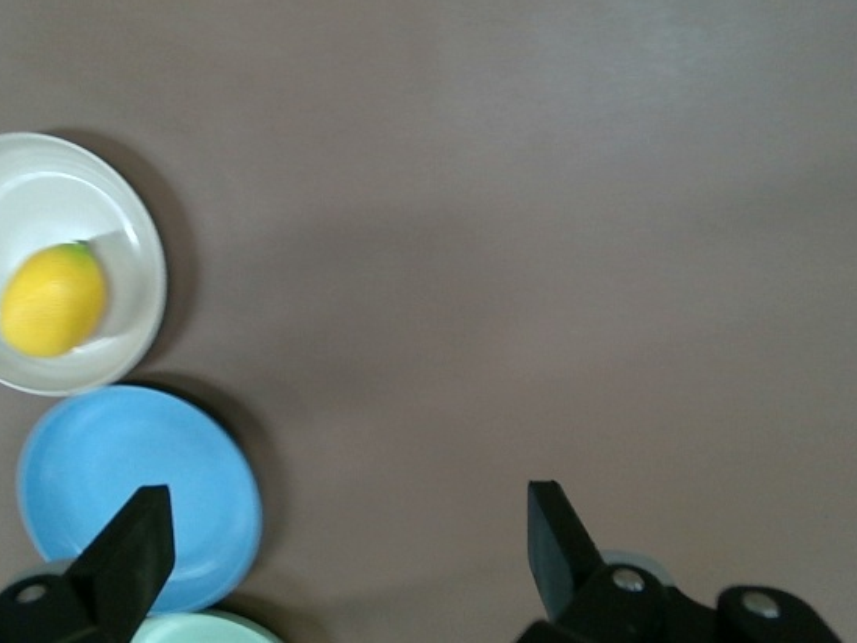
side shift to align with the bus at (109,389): not in view
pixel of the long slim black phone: not visible
